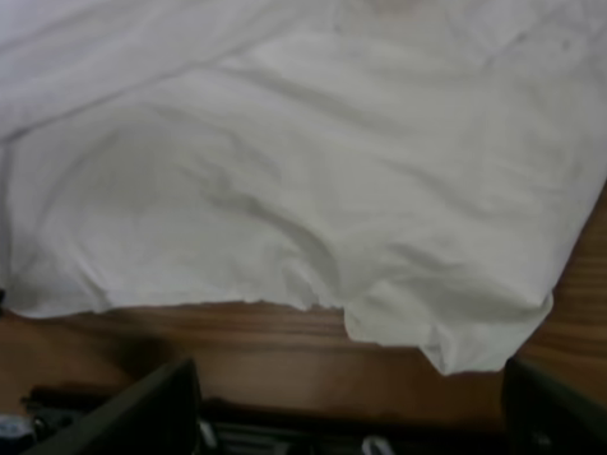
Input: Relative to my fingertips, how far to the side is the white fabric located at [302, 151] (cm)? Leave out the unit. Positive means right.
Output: -4.4
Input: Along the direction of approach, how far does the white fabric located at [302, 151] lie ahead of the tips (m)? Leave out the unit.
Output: 0.230
